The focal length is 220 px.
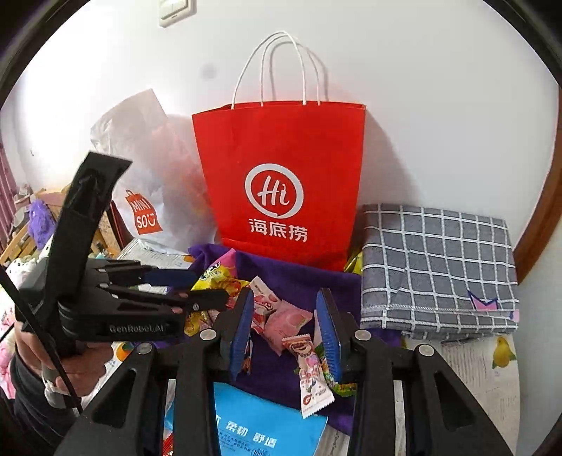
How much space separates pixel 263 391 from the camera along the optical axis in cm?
21.8

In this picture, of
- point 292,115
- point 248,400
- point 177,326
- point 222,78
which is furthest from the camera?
point 222,78

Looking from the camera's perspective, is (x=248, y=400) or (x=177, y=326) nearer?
(x=177, y=326)

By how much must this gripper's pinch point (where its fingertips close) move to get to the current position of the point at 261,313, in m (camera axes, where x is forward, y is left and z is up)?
(0.150, 0.033, -0.065)

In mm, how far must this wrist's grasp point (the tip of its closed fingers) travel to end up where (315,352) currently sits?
142

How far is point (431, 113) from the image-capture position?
0.24 meters

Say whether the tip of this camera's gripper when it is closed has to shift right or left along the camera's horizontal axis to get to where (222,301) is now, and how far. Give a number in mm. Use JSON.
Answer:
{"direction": "left", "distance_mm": 55}

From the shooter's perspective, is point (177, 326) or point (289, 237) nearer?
point (177, 326)

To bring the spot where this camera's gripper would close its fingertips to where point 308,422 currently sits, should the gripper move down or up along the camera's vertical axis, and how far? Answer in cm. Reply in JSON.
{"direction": "down", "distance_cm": 13.7}

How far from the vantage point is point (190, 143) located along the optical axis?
1.261ft

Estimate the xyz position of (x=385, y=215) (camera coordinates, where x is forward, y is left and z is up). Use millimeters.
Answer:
(359, -180, 41)

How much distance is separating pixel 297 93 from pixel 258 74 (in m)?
0.07

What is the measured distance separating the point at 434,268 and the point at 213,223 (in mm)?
406

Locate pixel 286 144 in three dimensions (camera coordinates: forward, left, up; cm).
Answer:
(24.3, -0.1, 11.4)

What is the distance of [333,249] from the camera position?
1.065ft

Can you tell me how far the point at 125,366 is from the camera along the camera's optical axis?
1.96 inches

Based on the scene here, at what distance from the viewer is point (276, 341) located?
10.31 inches

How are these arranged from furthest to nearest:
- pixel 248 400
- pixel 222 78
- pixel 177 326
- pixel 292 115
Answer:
1. pixel 222 78
2. pixel 292 115
3. pixel 248 400
4. pixel 177 326

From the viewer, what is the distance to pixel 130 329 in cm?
9.0

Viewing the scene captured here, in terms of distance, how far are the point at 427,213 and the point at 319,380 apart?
1.103ft

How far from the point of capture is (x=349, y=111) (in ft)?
0.66

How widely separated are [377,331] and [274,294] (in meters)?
0.17

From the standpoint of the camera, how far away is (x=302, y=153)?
0.24 meters

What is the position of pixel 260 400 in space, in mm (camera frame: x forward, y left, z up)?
(169, 25, -160)

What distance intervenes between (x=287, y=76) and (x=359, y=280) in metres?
0.34

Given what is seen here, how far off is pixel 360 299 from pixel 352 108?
0.844ft
